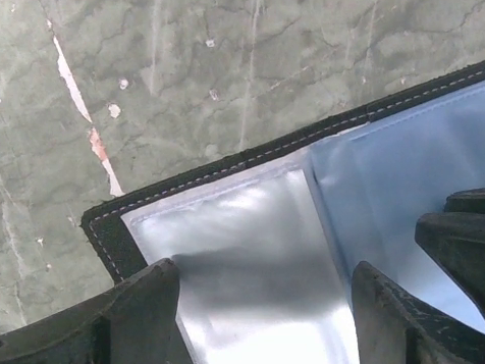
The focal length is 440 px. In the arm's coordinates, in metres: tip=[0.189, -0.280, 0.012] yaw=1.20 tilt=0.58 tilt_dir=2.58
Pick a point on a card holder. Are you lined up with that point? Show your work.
Card holder: at (268, 220)
Going straight down, the gripper lands at: (262, 265)
Error right in the picture ≈ 0.002 m
Error up in the picture ≈ 0.017 m
Picture right, in the arm's axes = (cos(yaw), sin(yaw)) = (cos(1.20), sin(1.20)) = (0.362, 0.932)
Picture up, in the arm's axes = (-sin(yaw), cos(yaw)) = (-0.932, 0.362)
Move = error right · picture right + error up · picture up = 0.002 · (0.362, 0.932) + 0.017 · (-0.932, 0.362) = (-0.015, 0.008) m
Goal = tip + move = (0.189, -0.280) + (-0.015, 0.008) = (0.174, -0.272) m
Length of the move = √((-0.015)² + 0.008²) = 0.017 m
Lined up (within 0.02 m)? 0.017 < 0.02, so yes
